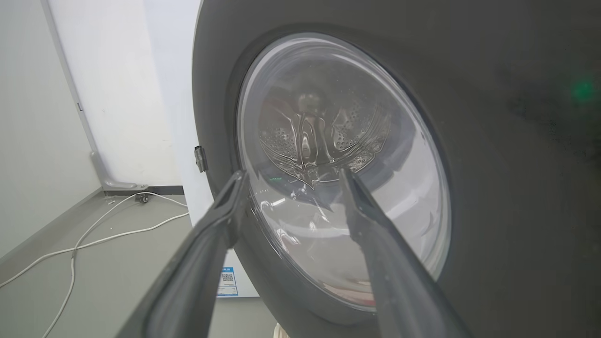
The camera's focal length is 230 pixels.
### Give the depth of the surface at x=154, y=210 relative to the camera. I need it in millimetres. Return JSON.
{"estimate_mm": 1076}

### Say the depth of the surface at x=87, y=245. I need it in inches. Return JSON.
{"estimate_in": 34.1}

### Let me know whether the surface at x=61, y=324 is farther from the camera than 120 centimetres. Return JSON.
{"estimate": false}

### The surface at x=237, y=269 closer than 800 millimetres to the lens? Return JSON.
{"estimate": true}

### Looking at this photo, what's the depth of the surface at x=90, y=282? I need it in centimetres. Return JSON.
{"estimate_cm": 71.7}

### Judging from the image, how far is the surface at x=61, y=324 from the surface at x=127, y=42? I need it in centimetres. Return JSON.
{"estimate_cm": 96.6}

